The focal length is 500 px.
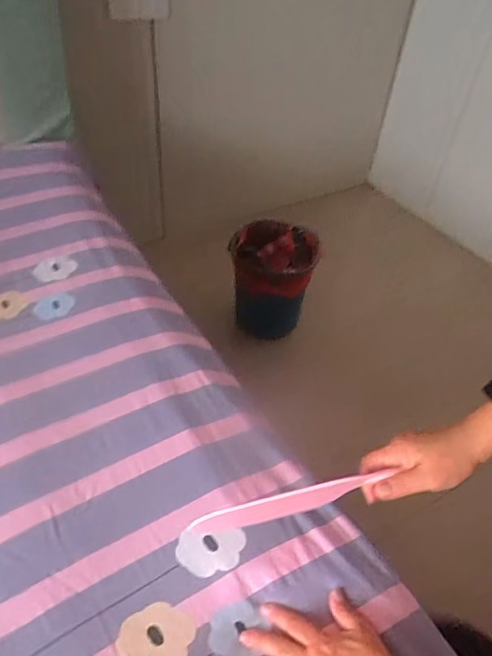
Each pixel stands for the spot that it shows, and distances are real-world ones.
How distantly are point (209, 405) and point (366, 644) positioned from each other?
0.363m

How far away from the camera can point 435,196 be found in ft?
6.376

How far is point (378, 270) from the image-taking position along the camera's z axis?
77.45 inches

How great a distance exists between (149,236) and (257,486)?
5.210 ft

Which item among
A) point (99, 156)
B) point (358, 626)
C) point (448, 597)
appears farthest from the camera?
point (99, 156)

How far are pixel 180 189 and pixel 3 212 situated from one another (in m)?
1.024

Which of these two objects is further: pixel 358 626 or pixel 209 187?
pixel 209 187

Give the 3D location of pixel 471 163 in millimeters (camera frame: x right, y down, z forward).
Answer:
(860, -629, 1898)

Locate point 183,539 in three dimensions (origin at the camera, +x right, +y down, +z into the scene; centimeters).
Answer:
(-7.3, 24.9, 58.6)

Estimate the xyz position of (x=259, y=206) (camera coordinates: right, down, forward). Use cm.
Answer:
(6.0, -53.6, 220.0)

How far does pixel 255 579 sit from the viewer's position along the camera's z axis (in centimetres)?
56.5

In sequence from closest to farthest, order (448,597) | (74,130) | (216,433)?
(216,433)
(448,597)
(74,130)

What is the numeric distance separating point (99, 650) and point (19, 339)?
1.559ft

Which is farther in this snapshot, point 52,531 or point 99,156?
point 99,156

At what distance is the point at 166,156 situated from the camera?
1809 millimetres

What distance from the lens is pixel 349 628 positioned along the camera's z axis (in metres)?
0.527

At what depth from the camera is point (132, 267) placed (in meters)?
0.946

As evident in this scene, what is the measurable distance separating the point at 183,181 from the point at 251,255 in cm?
68.8

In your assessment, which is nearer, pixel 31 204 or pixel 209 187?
pixel 31 204

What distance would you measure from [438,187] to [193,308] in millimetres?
1158

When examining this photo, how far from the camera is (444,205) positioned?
1.948m

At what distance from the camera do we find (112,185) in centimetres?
179.0

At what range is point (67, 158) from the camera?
3.874 ft
